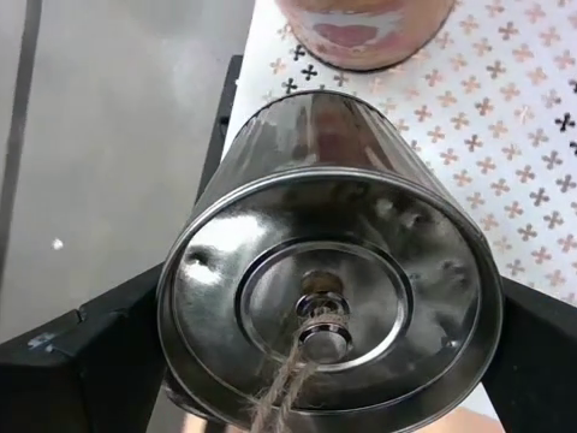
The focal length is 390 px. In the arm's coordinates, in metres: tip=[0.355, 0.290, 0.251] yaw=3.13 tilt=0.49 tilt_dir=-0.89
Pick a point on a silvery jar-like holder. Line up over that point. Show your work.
Silvery jar-like holder: at (331, 206)
Going straight down, the gripper lands at: (320, 288)
Error right in the picture ≈ 0.011 m
Error up in the picture ≈ 0.021 m
Picture right, in the arm's axes = (cos(yaw), sin(yaw)) = (cos(3.13), sin(3.13)) = (-1.000, 0.012)
Picture up, in the arm's axes = (-sin(yaw), cos(yaw)) = (-0.012, -1.000)
Move = error right × picture right + error up × picture up = 0.011 × (-1.000, 0.012) + 0.021 × (-0.012, -1.000) = (-0.011, -0.021) m
Goal = tip + move = (0.355, 0.290) + (-0.011, -0.021) = (0.344, 0.269) m
Length of the move = √((-0.011)² + (-0.021)²) = 0.024 m
Already lined up (within 0.02 m)? 0.024 ≥ 0.02, so no
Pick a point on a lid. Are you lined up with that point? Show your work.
Lid: at (191, 271)
Going straight down, the gripper lands at: (320, 288)
Error right in the picture ≈ -0.017 m
Error up in the picture ≈ 0.009 m
Picture right, in the arm's axes = (cos(yaw), sin(yaw)) = (cos(3.13), sin(3.13)) = (-1.000, 0.012)
Picture up, in the arm's axes = (-sin(yaw), cos(yaw)) = (-0.012, -1.000)
Move = error right × picture right + error up × picture up = -0.017 × (-1.000, 0.012) + 0.009 × (-0.012, -1.000) = (0.017, -0.009) m
Goal = tip + move = (0.355, 0.290) + (0.017, -0.009) = (0.372, 0.281) m
Length of the move = √(0.017² + (-0.009)²) = 0.019 m
Lined up (within 0.02 m)? 0.019 < 0.02, so yes
